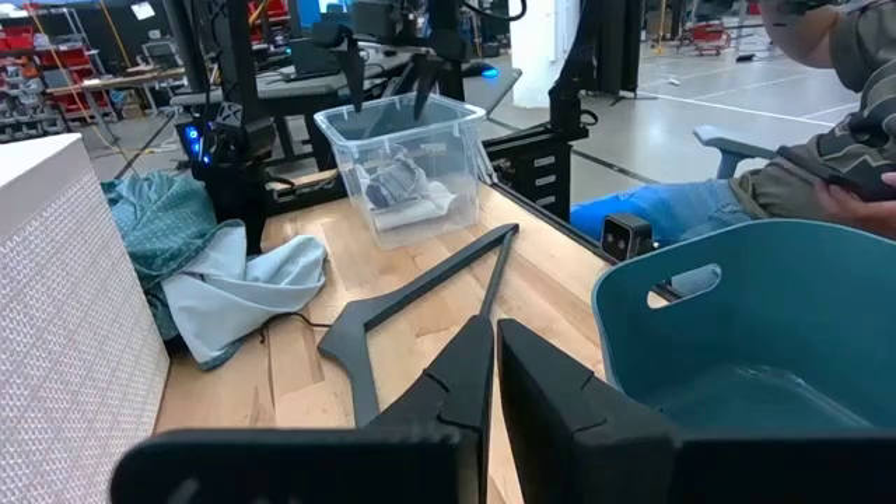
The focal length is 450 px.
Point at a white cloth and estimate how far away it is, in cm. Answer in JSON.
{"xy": [228, 291], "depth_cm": 44.6}
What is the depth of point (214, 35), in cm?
58.6
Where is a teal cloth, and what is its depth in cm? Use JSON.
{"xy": [160, 203], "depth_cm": 52.0}
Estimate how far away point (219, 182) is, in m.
0.608
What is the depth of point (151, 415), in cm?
36.7
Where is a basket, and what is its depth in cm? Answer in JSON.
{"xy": [760, 356], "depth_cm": 35.2}
